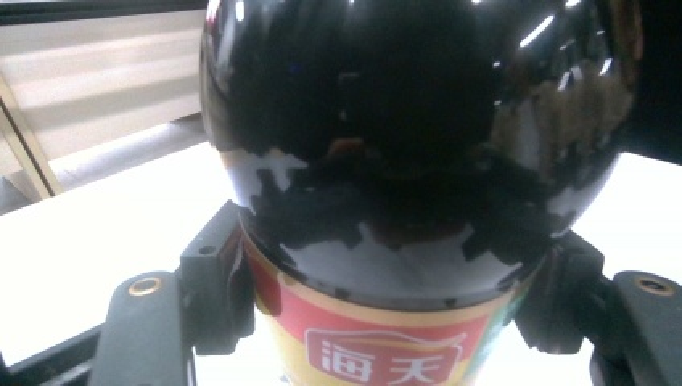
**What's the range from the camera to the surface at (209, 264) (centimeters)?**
7.0cm.

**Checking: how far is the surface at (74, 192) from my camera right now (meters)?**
0.320m.

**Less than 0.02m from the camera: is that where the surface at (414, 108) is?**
No.

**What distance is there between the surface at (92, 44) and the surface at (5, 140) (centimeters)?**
38.4cm.

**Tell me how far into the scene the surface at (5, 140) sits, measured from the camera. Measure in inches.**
40.4in.

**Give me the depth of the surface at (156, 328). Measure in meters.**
0.056m.

